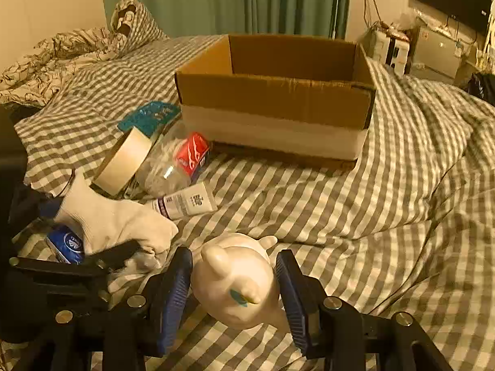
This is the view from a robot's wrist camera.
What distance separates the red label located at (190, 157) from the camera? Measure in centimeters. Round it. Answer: The depth of the red label located at (190, 157) is 28 centimeters.
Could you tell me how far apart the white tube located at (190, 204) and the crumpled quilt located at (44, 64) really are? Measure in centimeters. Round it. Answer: The direct distance between the white tube located at (190, 204) and the crumpled quilt located at (44, 64) works out to 73 centimeters.
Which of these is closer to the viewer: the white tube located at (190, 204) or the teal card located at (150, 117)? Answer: The nearer to the camera, of the white tube located at (190, 204) and the teal card located at (150, 117), is the white tube.
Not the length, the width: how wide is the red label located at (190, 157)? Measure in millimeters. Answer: The red label located at (190, 157) has a width of 33 millimeters.
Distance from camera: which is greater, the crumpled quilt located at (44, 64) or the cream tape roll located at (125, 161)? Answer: As for the crumpled quilt located at (44, 64) and the cream tape roll located at (125, 161), the farther away is the crumpled quilt.
